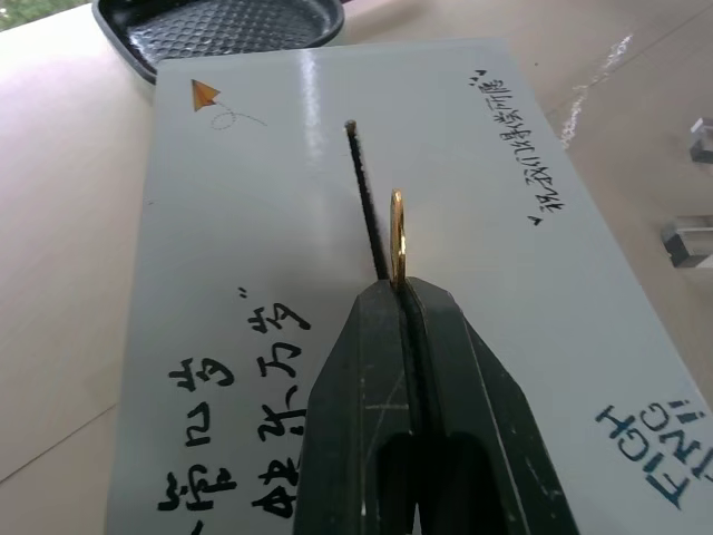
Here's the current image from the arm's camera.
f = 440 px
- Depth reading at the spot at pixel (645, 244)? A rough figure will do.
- 290mm
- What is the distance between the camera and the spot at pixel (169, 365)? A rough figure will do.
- 98mm
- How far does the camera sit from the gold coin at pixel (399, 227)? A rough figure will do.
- 110mm
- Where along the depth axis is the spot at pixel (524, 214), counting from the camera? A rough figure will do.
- 123mm
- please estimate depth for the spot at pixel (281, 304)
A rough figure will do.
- 106mm
